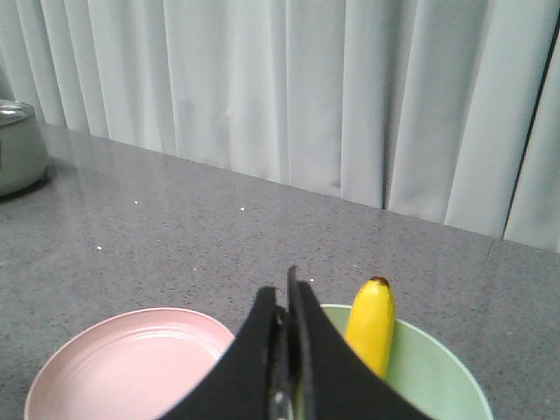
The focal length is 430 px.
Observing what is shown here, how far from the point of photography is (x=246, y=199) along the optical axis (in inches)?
32.84

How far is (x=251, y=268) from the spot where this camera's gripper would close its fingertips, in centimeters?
51.4

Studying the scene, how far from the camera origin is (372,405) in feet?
0.209

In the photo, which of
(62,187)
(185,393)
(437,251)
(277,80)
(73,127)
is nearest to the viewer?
(185,393)

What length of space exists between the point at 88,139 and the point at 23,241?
0.544m

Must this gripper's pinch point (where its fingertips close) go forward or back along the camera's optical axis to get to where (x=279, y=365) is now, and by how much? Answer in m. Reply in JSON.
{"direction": "back", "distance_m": 0.027}

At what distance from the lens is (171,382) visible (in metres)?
0.435

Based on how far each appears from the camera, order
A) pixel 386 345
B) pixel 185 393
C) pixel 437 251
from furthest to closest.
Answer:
1. pixel 437 251
2. pixel 185 393
3. pixel 386 345

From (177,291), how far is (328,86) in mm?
424

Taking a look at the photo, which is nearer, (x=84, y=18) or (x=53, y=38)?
(x=84, y=18)

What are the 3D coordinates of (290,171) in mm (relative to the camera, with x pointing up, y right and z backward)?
(57, 26, -868)

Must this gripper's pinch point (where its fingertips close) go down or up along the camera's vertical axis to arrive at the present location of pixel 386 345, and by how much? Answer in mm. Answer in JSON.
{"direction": "down", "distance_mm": 84}

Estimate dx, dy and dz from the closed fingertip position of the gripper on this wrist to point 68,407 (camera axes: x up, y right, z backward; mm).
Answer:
(-163, -199, -292)

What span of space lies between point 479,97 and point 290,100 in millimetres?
320

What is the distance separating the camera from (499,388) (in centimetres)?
43.3

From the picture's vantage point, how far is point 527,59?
57.8cm

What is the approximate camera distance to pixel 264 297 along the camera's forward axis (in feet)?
0.344

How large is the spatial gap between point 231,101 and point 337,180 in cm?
27.5

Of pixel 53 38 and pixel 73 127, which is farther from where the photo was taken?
pixel 73 127

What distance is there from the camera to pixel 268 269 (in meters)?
0.620

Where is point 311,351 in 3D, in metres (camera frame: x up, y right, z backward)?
(-0.028, 0.006, -0.080)

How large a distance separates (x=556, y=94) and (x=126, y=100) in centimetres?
90.0

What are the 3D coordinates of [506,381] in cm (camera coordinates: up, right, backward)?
(-18.4, 23.1, -43.9)

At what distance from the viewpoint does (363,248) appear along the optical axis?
2.201ft

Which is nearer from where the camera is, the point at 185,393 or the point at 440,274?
the point at 185,393

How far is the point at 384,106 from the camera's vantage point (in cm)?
71.9

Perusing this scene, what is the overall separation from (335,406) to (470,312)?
1.759 ft
